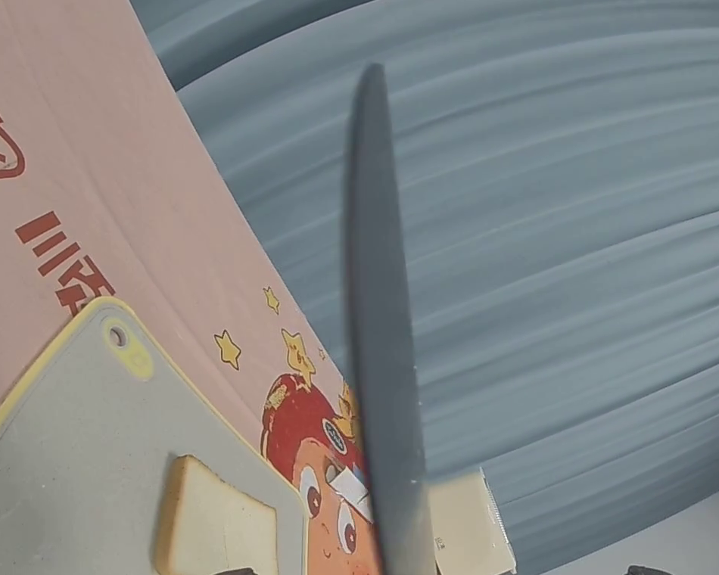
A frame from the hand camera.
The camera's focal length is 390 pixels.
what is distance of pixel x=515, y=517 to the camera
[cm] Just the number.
175.4
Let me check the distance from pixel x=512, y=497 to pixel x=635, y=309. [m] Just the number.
1.116
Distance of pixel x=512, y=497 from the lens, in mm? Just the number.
1666
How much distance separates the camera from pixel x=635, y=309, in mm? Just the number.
1223
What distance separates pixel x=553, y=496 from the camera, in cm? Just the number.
170.2
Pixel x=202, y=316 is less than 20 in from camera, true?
yes
